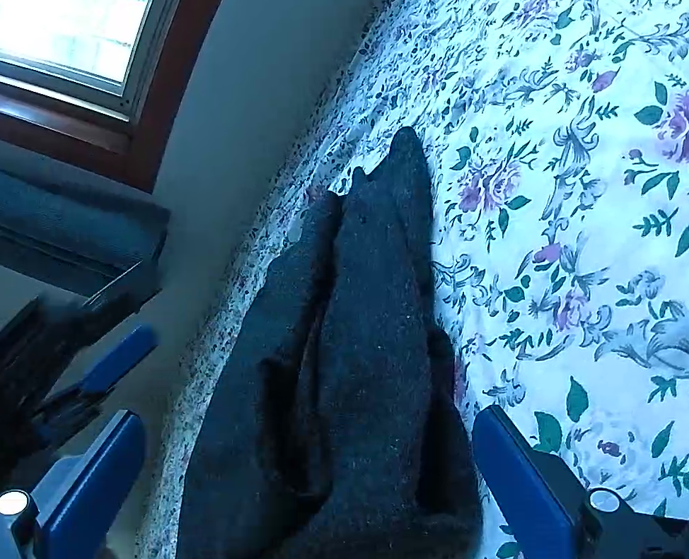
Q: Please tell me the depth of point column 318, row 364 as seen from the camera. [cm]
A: 24.4 cm.
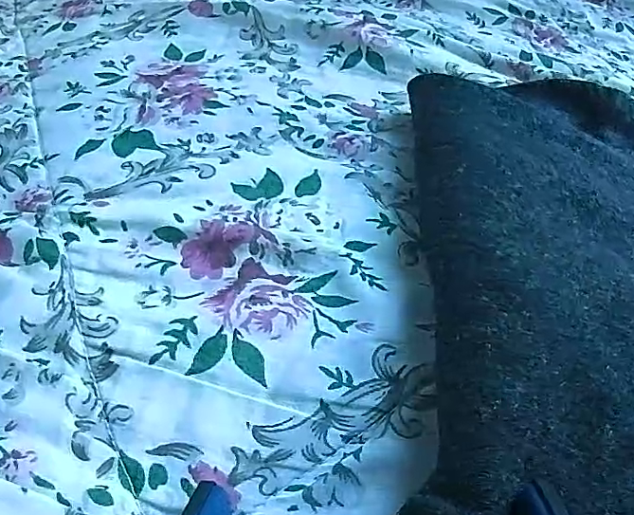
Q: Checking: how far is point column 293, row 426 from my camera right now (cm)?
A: 12.8 cm.
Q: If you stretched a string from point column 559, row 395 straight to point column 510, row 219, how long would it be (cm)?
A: 5.8 cm.
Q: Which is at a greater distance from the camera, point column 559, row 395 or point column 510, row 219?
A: Point column 510, row 219.
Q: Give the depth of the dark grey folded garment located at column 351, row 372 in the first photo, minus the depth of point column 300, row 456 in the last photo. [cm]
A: 8.7 cm.
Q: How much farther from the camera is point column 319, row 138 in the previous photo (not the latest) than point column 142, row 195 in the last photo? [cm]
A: 45.6 cm.
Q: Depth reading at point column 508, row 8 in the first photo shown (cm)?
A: 24.5 cm.
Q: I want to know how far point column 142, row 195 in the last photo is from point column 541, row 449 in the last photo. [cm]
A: 13.7 cm.
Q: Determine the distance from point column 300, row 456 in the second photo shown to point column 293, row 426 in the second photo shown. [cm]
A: 0.8 cm.
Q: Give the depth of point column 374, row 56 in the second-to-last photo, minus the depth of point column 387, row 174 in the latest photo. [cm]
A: 31.9 cm.
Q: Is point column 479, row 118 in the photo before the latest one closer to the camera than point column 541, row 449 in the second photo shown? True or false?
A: False.
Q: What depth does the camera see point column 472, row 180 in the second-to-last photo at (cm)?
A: 22.2 cm.
